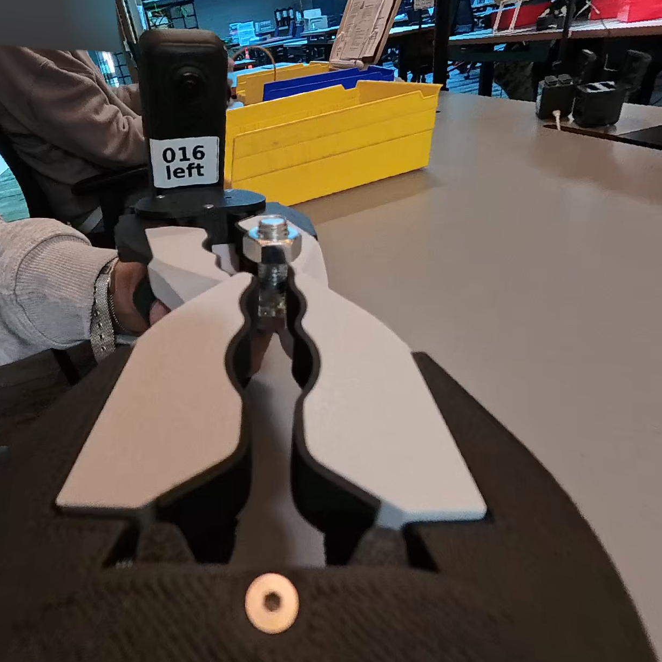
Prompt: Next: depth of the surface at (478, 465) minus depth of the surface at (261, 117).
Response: around -56.8cm

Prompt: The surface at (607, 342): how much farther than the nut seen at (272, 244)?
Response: around 16.5cm

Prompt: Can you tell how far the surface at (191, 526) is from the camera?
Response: around 7.0cm

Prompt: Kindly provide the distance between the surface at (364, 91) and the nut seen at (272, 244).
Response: around 68.4cm

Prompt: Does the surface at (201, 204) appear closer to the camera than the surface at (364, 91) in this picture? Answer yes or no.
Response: yes

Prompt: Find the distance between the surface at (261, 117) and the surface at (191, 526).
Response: around 68.8cm

